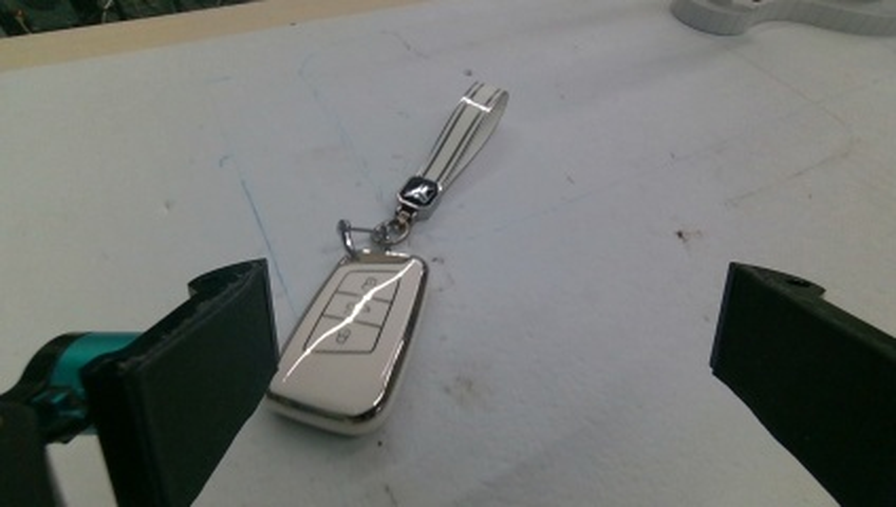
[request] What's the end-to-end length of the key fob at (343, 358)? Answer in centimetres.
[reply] 6.6 cm
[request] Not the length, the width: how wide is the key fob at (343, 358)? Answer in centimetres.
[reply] 3.9 cm
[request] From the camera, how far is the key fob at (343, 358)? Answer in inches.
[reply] 5.8 in
